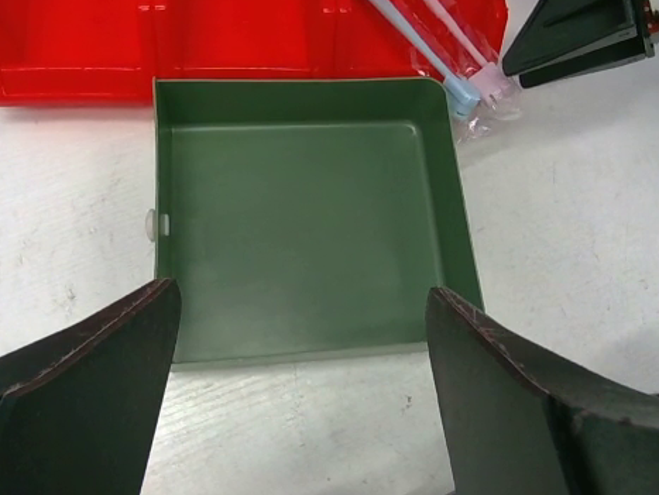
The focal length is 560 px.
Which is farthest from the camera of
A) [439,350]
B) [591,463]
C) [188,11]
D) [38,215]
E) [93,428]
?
[188,11]

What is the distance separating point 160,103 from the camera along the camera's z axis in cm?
36.2

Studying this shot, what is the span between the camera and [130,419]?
0.375 feet

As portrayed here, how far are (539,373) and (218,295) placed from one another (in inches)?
12.35

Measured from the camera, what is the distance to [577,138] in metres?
0.452

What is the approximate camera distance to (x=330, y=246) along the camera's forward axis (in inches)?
15.77

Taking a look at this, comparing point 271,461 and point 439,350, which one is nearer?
point 439,350

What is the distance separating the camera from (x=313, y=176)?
41.5 centimetres

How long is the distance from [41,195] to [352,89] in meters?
0.232

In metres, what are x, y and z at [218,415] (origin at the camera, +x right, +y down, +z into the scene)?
(-0.072, 0.108, 0.360)

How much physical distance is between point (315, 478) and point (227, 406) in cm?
7.2

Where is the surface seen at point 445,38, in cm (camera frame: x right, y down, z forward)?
(8.6, -15.6, 41.0)

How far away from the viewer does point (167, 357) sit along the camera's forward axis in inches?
5.54

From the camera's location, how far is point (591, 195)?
43.8 cm

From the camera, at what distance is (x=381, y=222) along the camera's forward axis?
409 mm

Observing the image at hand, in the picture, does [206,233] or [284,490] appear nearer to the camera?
[284,490]

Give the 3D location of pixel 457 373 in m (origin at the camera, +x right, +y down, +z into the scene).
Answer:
(0.026, 0.026, 0.115)

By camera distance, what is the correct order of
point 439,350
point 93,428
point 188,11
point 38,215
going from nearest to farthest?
point 93,428 → point 439,350 → point 38,215 → point 188,11

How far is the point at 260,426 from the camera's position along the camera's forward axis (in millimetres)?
361

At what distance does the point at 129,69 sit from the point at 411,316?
258 mm

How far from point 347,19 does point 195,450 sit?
11.82 inches

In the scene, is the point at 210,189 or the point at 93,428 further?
the point at 210,189

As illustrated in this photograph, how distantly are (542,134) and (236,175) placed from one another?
0.813ft
